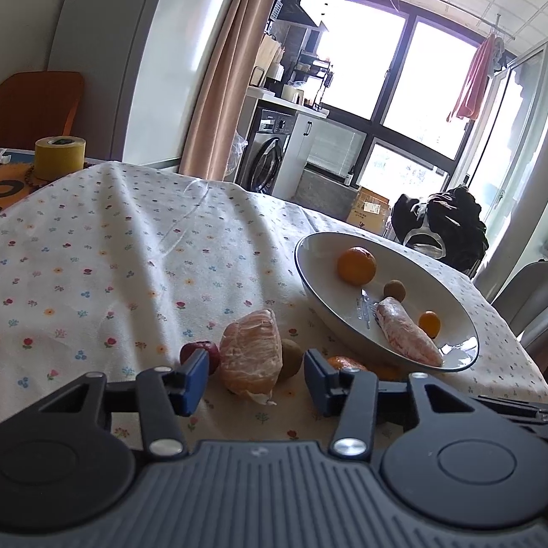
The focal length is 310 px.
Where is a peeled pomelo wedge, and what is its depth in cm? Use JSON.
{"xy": [251, 363], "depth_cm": 17.0}
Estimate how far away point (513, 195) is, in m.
1.081
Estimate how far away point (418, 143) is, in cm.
223.1
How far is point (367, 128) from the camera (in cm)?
237.8
